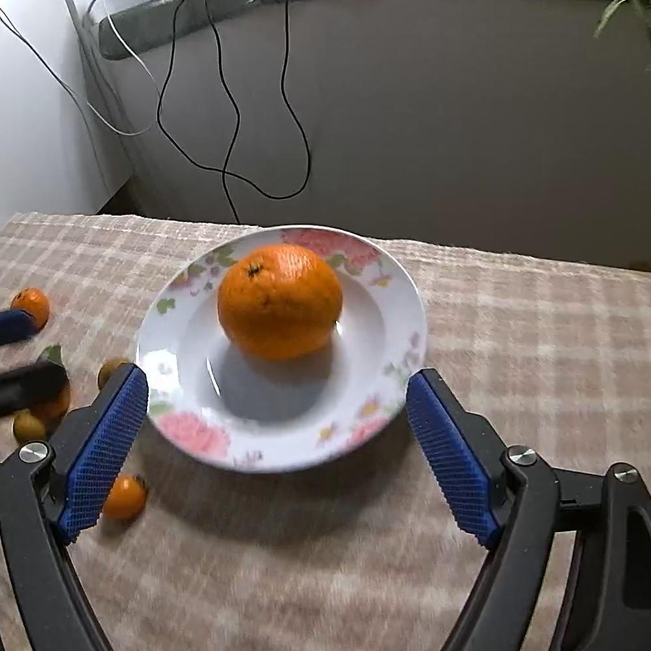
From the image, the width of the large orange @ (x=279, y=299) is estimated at 72 millimetres.
